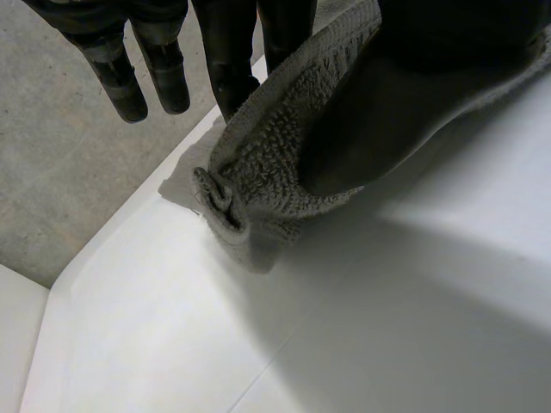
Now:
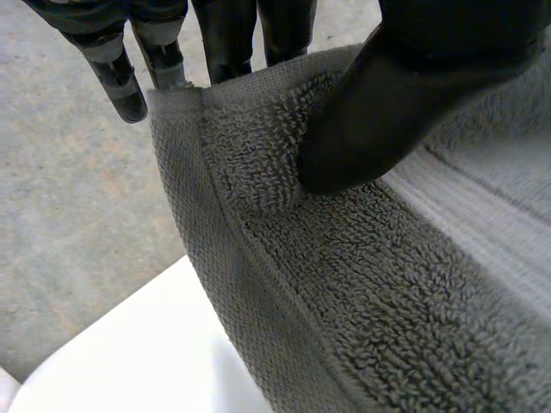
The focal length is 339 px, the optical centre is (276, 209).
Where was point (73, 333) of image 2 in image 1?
[79, 247]
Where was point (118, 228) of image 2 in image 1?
[91, 155]
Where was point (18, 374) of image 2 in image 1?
[45, 284]
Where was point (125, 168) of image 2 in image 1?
[81, 99]
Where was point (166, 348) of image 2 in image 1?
[147, 220]
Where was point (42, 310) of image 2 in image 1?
[48, 232]
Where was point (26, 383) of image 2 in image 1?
[53, 289]
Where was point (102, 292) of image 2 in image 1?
[93, 210]
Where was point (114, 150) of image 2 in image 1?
[67, 85]
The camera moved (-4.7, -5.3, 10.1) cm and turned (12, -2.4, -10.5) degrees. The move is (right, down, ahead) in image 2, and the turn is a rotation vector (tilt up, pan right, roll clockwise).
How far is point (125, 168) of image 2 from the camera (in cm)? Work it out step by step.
Same point in image 1: (81, 99)
Lens distortion: small
With the camera's turn undone = (81, 99) rotated by (-12, 2.4, 10.5) degrees = (124, 145)
Disparity in y = 145 − 168 = -23 px
Pixels from centre = 145 − 209 = -64 px
Depth = (focal length × move down − pixels from centre × move ahead) / disparity = (339 × (-5.3) − (-64) × 10.1) / (-23) = (-1796.7 − (-646.4)) / (-23) = -1150.3 / (-23) = 50.0 cm
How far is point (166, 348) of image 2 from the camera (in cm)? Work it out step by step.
Same point in image 1: (147, 220)
Lens distortion: small
With the camera's turn undone = (147, 220) rotated by (-12, 2.4, 10.5) degrees = (154, 269)
Disparity in y = 269 − 348 = -79 px
Pixels from centre = 269 − 209 = 60 px
Depth = (focal length × move down − pixels from centre × move ahead) / disparity = (339 × (-5.3) − 60 × 10.1) / (-79) = (-1796.7 − 606) / (-79) = -2402.7 / (-79) = 30.4 cm
